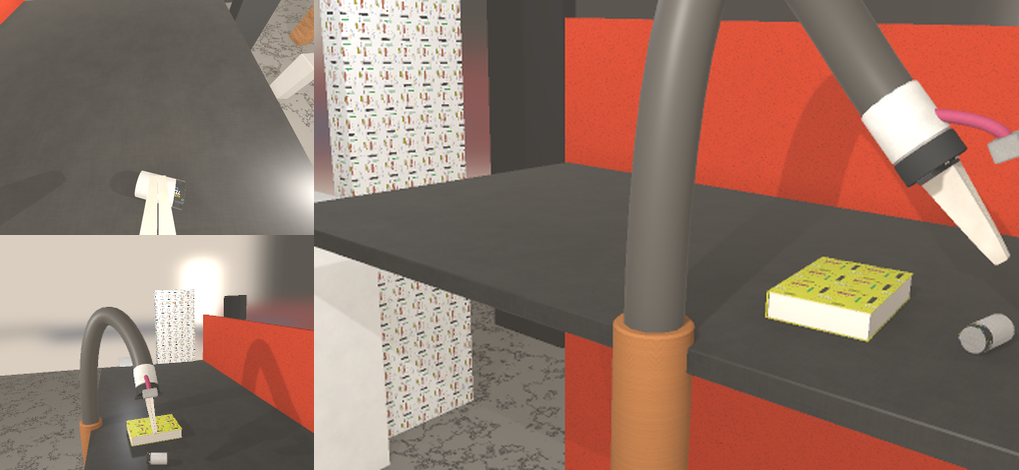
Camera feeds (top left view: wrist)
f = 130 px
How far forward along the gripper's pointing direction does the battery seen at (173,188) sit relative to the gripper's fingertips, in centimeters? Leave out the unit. 4.9
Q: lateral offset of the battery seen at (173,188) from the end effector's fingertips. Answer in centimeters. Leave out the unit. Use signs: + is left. -1.9
